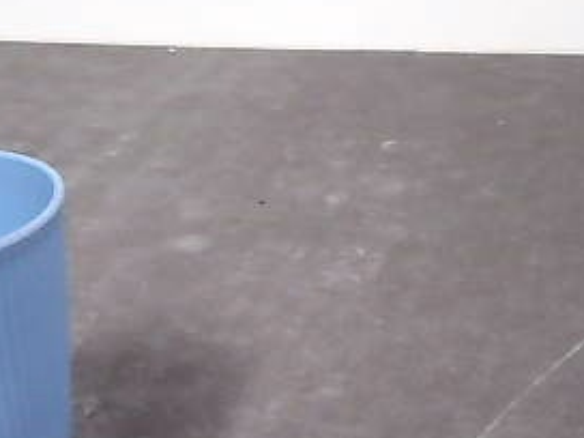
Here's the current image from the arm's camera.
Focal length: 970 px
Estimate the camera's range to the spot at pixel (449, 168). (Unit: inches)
About 21.6 inches.
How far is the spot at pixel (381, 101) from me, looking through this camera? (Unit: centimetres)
It's roughly 65.3 centimetres from the lens.
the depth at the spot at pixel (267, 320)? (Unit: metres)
The camera is 0.411 metres from the spot at pixel (267, 320).
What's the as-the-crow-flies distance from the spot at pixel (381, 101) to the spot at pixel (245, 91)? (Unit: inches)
Around 3.8 inches.
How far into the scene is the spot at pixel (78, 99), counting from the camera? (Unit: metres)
Roughly 0.677 metres.
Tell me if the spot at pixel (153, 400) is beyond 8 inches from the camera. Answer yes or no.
Yes.
